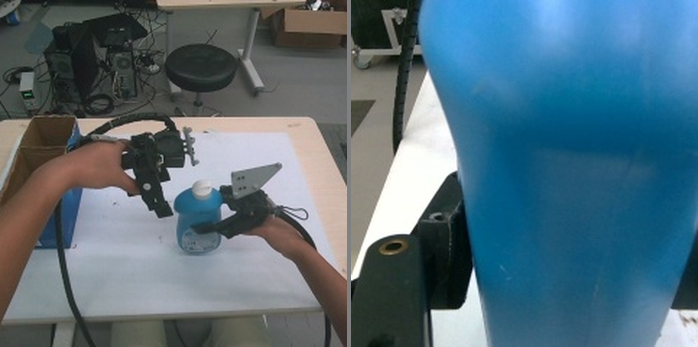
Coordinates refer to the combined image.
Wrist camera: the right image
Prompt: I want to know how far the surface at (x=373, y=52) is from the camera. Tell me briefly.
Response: Around 207.3 cm.

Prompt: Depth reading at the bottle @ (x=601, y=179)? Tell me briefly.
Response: Approximately 4.5 cm.

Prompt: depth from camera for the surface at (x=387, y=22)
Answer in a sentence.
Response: I'd say 196.2 cm.

